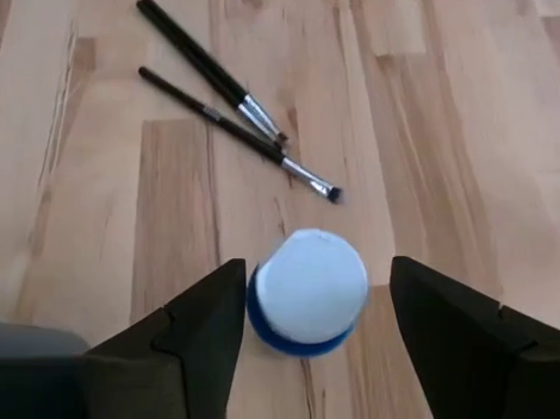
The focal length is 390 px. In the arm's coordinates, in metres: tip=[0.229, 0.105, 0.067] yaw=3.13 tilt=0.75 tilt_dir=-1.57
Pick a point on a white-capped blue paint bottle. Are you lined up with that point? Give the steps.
White-capped blue paint bottle: at (308, 292)
Going straight down, the gripper lands at: (326, 272)
Gap right in the picture: about -0.007 m
Gap up in the picture: about -0.009 m
Picture right, in the arm's axes = (cos(yaw), sin(yaw)) = (cos(3.13), sin(3.13)) = (-1.000, 0.012)
Picture up, in the arm's axes = (-sin(yaw), cos(yaw)) = (-0.012, -1.000)
Move = gap right * picture right + gap up * picture up = -0.007 * (-1.000, 0.012) + (-0.009) * (-0.012, -1.000) = (0.007, 0.009) m
Goal = tip + move = (0.229, 0.105) + (0.007, 0.009) = (0.236, 0.114) m
Distance to move = sqrt(0.007^2 + 0.009^2) = 0.011 m
Lined up (within 0.02 m)? 0.011 < 0.02, so yes
